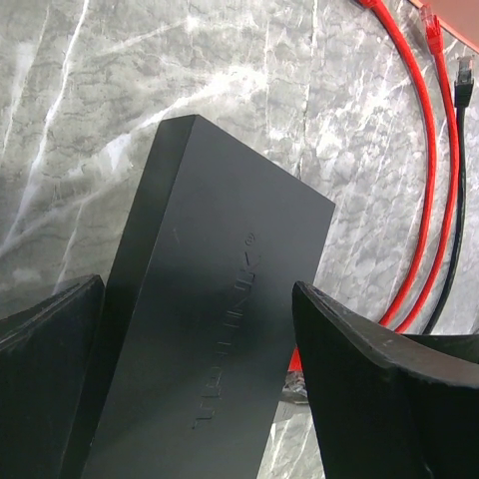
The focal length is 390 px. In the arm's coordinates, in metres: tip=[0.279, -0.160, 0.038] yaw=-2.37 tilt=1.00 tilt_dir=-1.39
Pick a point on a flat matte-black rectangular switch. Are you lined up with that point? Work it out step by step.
Flat matte-black rectangular switch: pixel (222, 259)
Where the gripper would land, going straight down: (194, 288)
Offset right in the image ≈ 0.013 m
Offset up in the image ≈ 0.011 m
Image right, in the arm's axes = (cos(yaw), sin(yaw)) = (cos(-2.37), sin(-2.37)) = (-0.717, -0.697)
Image up, in the arm's axes = (-sin(yaw), cos(yaw)) = (0.697, -0.717)
Move = offset right · image right + offset up · image up = 0.013 · (-0.717, -0.697) + 0.011 · (0.697, -0.717) = (-0.002, -0.017) m
New position = tip + move = (0.279, -0.160) + (-0.002, -0.017) = (0.277, -0.177) m
Length of the move = √((-0.002)² + (-0.017)²) = 0.017 m
Lined up (within 0.02 m)? 0.017 < 0.02, so yes
